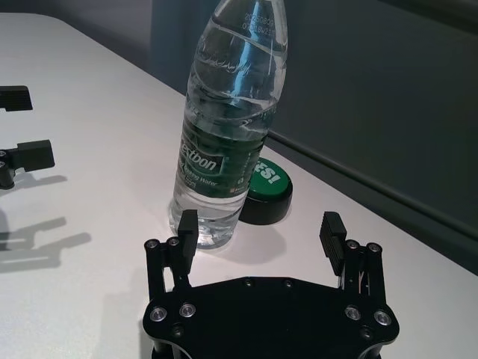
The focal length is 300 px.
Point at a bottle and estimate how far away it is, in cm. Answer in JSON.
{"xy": [237, 69], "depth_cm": 15.9}
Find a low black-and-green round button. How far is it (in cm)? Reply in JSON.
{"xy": [269, 194], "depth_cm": 29.6}
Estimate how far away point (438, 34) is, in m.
0.51
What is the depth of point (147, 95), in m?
0.46
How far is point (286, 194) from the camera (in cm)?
30.9
